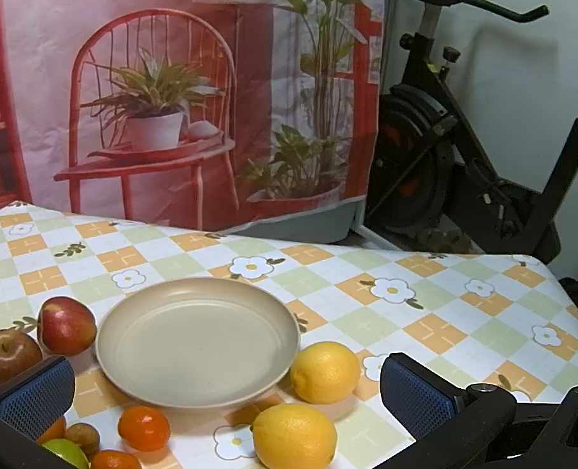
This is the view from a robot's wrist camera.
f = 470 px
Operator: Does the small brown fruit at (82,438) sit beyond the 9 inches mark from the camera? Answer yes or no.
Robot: Yes
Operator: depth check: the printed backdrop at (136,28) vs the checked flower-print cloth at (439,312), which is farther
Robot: The printed backdrop
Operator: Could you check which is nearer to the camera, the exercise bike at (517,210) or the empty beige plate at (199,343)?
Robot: The empty beige plate
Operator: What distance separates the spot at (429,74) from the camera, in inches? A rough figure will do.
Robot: 54 inches
